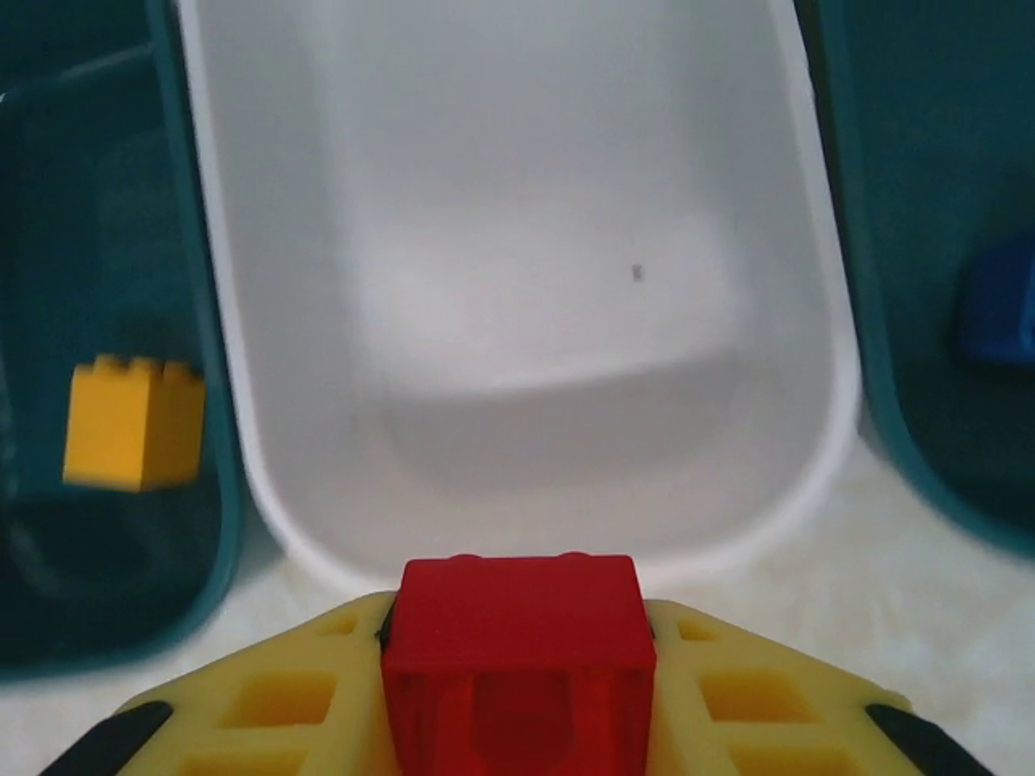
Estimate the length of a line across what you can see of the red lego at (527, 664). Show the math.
Actual size ≈ 3.0 cm
Endpoints: (382, 664), (655, 664)
Apparent size = 655 - 382 = 273 px
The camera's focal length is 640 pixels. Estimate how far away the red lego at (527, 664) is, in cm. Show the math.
Distance = focal length × actual size / apparent size = 640 × 3.0 / 273 = 7.0 cm
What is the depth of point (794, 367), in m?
0.17
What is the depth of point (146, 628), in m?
0.21
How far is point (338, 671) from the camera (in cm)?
6.8
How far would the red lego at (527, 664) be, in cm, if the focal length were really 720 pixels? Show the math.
Distance = focal length × actual size / apparent size = 720 × 3.0 / 273 = 7.9 cm
